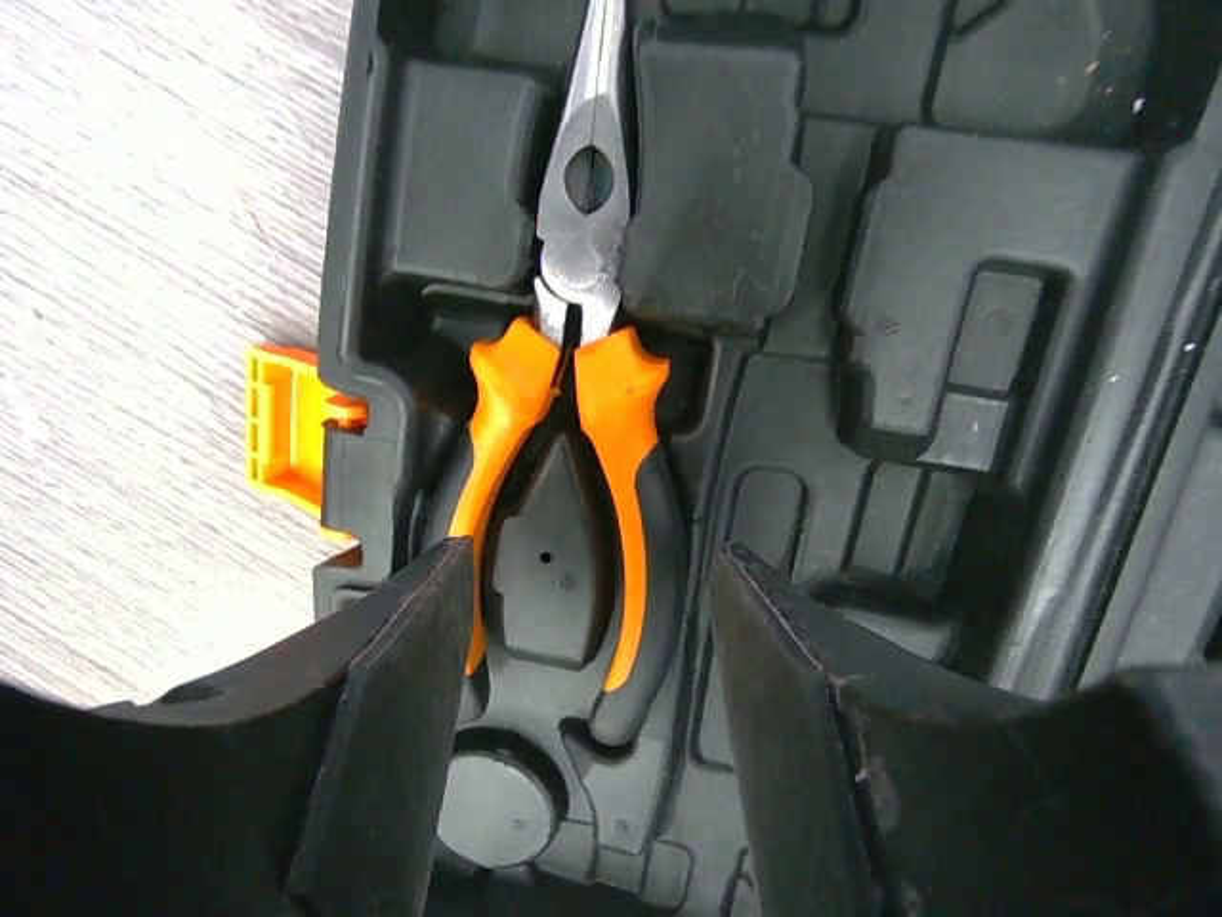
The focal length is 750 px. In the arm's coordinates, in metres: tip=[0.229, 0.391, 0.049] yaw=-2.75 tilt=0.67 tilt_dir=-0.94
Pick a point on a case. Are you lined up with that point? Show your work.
Case: pixel (955, 287)
Spot straight below the gripper: (603, 534)
Offset right in the image ~ 0.065 m
Offset up in the image ~ 0.052 m
Image right, in the arm's axes = (cos(yaw), sin(yaw)) = (cos(-2.75), sin(-2.75)) = (-0.924, -0.382)
Image up, in the arm's axes = (-sin(yaw), cos(yaw)) = (0.382, -0.924)
Move = offset right * image right + offset up * image up = 0.065 * (-0.924, -0.382) + 0.052 * (0.382, -0.924) = (-0.040, -0.073) m
New position = tip + move = (0.229, 0.391) + (-0.040, -0.073) = (0.189, 0.318) m
Length of the move = sqrt((-0.040)**2 + (-0.073)**2) = 0.083 m
Lined up (within 0.02 m)? 0.083 >= 0.02, so no
